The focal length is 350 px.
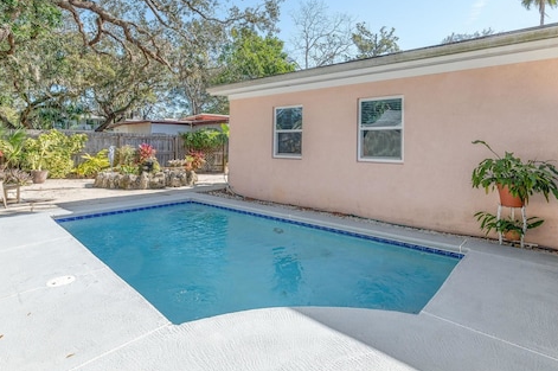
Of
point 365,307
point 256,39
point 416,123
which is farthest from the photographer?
point 256,39

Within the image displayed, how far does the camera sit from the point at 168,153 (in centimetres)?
1697

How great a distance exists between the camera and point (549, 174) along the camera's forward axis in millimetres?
5484

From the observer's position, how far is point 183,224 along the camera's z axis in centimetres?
788

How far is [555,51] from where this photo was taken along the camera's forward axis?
17.5 feet

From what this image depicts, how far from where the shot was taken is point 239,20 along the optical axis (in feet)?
41.3

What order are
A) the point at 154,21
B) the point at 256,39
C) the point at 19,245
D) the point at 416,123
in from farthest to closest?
the point at 256,39 → the point at 154,21 → the point at 416,123 → the point at 19,245

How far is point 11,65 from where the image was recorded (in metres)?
11.7

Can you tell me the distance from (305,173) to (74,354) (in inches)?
266

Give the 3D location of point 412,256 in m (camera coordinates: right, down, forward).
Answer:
(2.20, 1.16, 5.84)

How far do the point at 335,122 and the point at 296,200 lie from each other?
228 cm

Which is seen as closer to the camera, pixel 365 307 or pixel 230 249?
pixel 365 307

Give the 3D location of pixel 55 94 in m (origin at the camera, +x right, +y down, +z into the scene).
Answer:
(-13.33, -5.44, 20.00)

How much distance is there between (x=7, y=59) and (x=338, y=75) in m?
10.6

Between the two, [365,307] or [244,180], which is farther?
[244,180]

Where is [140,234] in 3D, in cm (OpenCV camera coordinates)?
(-286, 98, 711)

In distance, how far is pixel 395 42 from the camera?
83.1 feet

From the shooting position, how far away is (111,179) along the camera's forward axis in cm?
1153

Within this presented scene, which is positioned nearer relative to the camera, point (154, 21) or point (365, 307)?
point (365, 307)

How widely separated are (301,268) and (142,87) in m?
20.6

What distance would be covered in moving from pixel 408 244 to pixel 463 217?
1.25 metres

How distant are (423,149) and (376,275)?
293 cm

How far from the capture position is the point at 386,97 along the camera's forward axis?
723 cm
